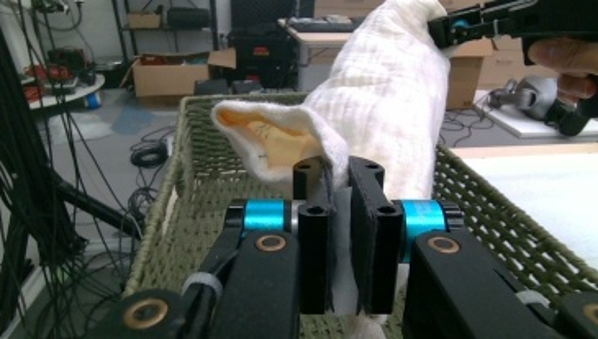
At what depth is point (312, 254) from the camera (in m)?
0.083

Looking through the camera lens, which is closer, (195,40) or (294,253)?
(294,253)

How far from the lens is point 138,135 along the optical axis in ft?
7.119

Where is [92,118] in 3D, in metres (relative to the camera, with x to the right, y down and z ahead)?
(-1.369, -0.337, 2.348)

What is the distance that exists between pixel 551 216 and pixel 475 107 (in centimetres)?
243.1

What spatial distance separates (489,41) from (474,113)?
49.3cm

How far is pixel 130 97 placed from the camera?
2713 mm

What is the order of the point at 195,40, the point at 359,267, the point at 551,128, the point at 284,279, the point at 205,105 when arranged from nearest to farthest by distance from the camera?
the point at 284,279, the point at 359,267, the point at 205,105, the point at 551,128, the point at 195,40

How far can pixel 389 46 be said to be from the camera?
0.255 metres

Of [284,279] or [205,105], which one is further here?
[205,105]

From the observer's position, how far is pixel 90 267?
117.4cm

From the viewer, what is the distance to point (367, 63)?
0.237m

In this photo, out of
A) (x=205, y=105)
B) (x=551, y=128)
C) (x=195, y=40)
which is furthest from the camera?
(x=195, y=40)

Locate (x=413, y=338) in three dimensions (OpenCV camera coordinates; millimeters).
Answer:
(23, 34, 72)

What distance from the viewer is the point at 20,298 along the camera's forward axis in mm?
966

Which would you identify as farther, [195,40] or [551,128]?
[195,40]

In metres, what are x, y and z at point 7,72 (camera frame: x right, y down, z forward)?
(-0.785, -0.260, 0.952)

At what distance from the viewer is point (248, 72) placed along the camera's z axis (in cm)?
285.7

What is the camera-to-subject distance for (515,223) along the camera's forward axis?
25.1 centimetres

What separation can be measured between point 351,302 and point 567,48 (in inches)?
10.46

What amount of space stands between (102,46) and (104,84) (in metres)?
0.326

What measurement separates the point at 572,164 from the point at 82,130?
2.421 metres

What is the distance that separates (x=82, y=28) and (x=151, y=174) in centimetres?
175.9
